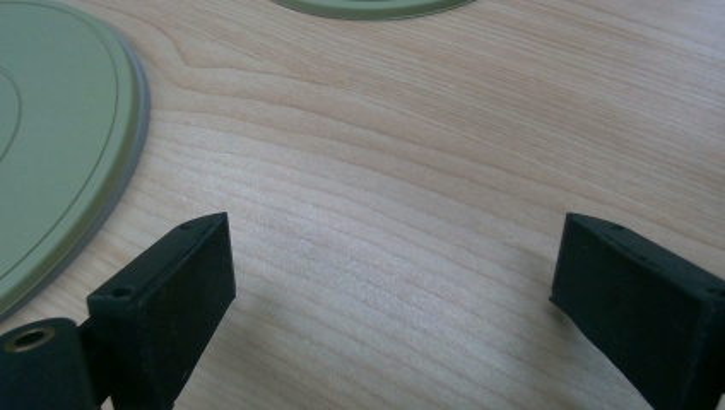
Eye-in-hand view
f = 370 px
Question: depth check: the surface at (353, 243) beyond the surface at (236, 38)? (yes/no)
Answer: no

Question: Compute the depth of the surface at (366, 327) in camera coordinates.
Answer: Maybe 10.3 centimeters.

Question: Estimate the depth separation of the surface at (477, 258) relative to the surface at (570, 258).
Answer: About 2.7 centimeters.

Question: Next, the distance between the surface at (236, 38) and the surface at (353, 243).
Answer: About 10.5 centimeters, straight-line.

